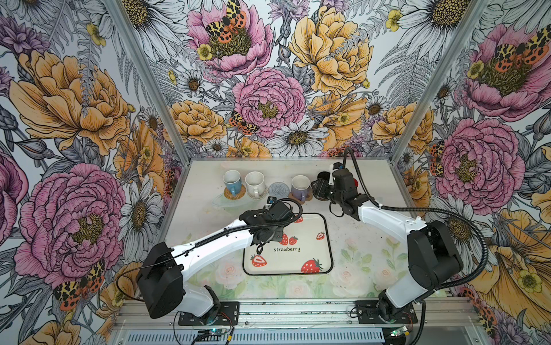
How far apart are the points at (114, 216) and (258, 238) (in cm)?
53.8
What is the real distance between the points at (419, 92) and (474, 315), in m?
0.900
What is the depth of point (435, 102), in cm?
96.4
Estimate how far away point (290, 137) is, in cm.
118.5
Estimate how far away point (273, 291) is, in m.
0.802
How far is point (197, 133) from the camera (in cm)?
116.1
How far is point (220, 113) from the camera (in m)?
1.068
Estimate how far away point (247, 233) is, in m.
0.531
